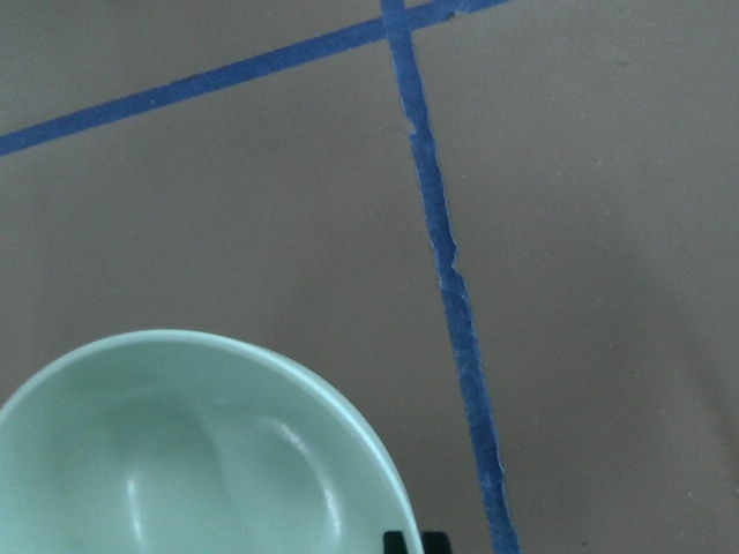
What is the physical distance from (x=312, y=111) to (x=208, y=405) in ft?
0.414

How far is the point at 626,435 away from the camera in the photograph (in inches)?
7.60

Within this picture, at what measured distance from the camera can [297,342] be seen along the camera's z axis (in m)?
0.220

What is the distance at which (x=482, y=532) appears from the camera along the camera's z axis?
7.90 inches

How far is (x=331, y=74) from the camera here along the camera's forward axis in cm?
22.5

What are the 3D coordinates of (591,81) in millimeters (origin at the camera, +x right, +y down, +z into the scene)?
(84, -74, 203)

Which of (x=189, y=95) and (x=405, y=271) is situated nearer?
(x=405, y=271)

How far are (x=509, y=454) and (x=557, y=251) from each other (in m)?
0.079

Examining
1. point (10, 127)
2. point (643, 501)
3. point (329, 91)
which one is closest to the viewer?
point (643, 501)

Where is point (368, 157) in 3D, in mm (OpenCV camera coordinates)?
(-1, -48, 219)

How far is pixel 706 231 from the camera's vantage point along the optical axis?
0.630ft

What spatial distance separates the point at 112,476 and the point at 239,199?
0.118 m

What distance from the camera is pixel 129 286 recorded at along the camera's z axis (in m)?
0.238

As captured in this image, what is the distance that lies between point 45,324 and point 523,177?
221 mm

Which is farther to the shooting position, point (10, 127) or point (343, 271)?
point (10, 127)

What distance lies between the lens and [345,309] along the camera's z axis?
0.712 ft

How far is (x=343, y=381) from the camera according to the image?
0.215m

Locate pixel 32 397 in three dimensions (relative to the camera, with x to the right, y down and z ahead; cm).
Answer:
(-11.5, 4.2, 18.0)

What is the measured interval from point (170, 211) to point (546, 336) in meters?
0.167

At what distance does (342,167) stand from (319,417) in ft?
0.329

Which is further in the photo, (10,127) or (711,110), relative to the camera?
(10,127)

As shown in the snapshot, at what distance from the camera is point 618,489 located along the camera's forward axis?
0.192 meters

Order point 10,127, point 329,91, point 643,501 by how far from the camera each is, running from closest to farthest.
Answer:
point 643,501, point 329,91, point 10,127
